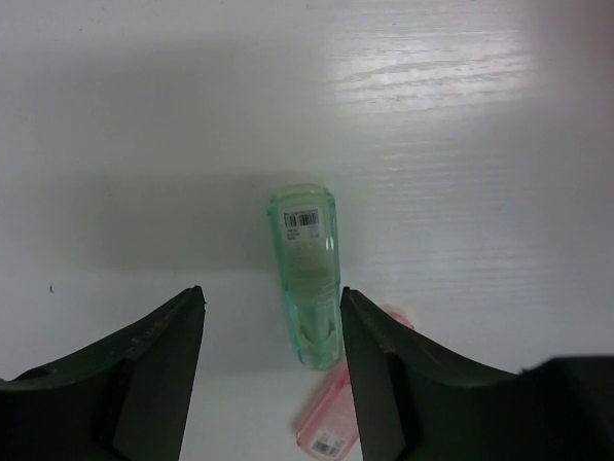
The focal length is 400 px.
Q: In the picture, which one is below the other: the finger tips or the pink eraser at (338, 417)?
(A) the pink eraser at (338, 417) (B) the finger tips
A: (A) the pink eraser at (338, 417)
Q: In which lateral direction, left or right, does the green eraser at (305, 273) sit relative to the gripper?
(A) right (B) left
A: (A) right
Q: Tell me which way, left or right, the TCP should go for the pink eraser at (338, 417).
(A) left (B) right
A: (B) right
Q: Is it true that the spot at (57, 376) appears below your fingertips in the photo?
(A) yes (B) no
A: (A) yes
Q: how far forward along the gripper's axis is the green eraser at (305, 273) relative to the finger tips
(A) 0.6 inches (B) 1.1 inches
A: (A) 0.6 inches
